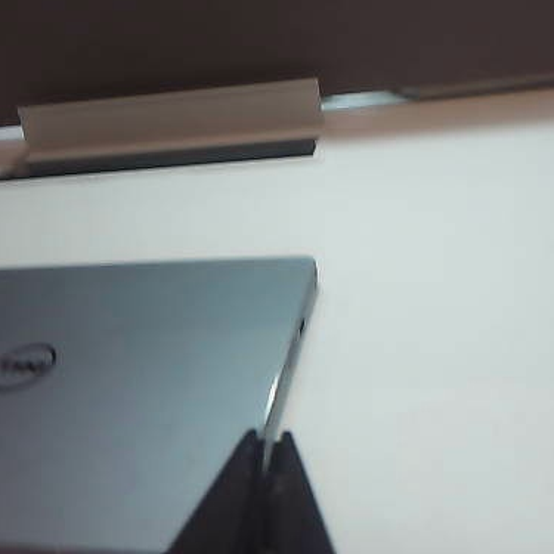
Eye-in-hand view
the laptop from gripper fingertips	31.0 centimeters.
